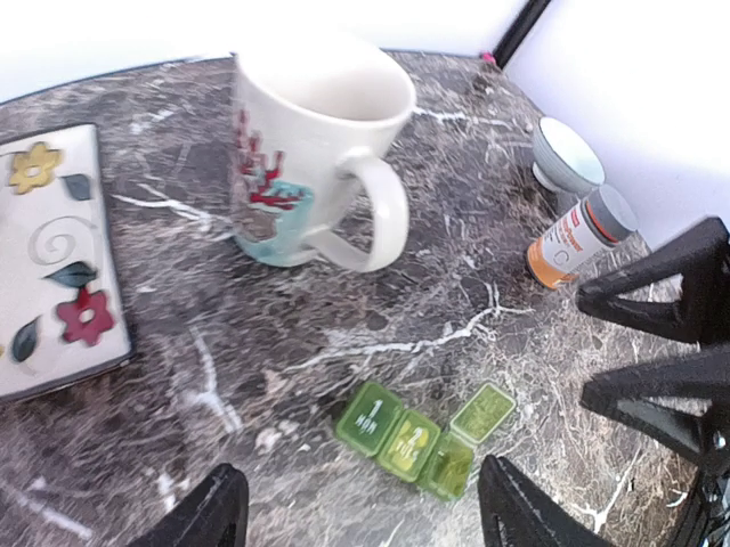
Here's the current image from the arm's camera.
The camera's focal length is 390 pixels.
Input: Compute the distance between the fingertips and the small bowl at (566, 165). Answer in m. Roughly is fine.
Output: about 0.41 m
Input: The floral plate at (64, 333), left of the hand or right of it?
Output: left
Input: distance from camera to the floral plate (m)? Roughly is fine.
Output: about 0.19 m
Input: distance gripper fingertips→the cream mug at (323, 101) (m)? Roughly is fine.
Output: about 0.21 m
Input: does the tool need to go right to center on the bottle
Output: yes
